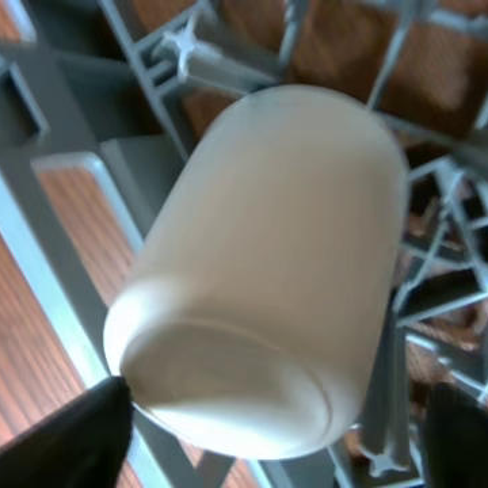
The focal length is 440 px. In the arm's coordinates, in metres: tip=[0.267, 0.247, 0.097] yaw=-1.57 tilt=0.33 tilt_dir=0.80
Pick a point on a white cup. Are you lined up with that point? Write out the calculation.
White cup: pixel (244, 323)
Going straight down, the gripper lands at: (276, 401)
Gap right in the picture ≈ -0.005 m
Gap up in the picture ≈ 0.020 m
Picture right, in the arm's axes = (cos(yaw), sin(yaw)) = (cos(-1.57), sin(-1.57)) = (0.001, -1.000)
Picture up, in the arm's axes = (-sin(yaw), cos(yaw)) = (1.000, 0.001)
Move = gap right × picture right + gap up × picture up = -0.005 × (0.001, -1.000) + 0.020 × (1.000, 0.001) = (0.020, 0.005) m
New position = tip + move = (0.267, 0.247) + (0.020, 0.005) = (0.287, 0.252) m
Length of the move = √(0.020² + 0.005²) = 0.021 m
Lined up (within 0.02 m)? 0.021 ≥ 0.02, so no
